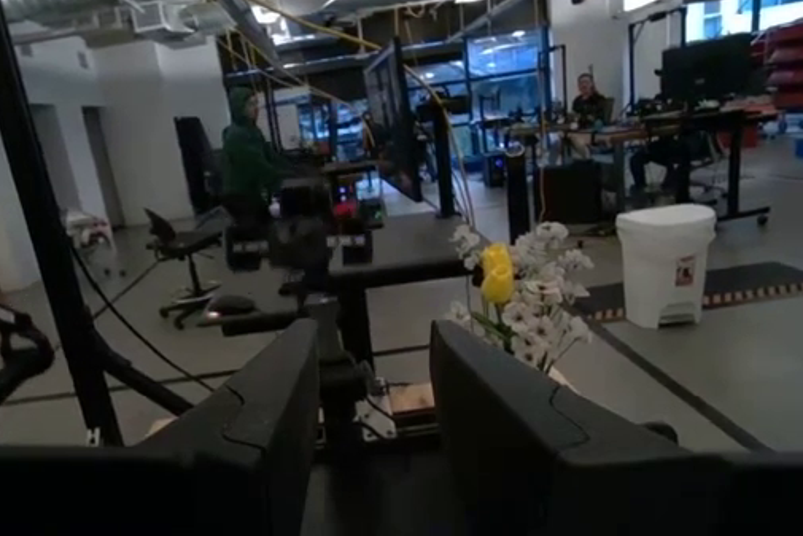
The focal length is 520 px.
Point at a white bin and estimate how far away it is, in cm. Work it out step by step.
Position in the image: (671, 266)
Edge pixels: (664, 205), (677, 322)
Apparent size = sqrt((677 - 664)^2 + (322 - 205)^2) = 118 px
Real size ≈ 63.5 cm
Depth = focal length * real size / apparent size = 520 * 63.5 / 118 = 279.8 cm
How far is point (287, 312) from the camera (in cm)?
128.1
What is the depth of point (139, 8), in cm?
522.3
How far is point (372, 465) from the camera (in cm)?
76.0
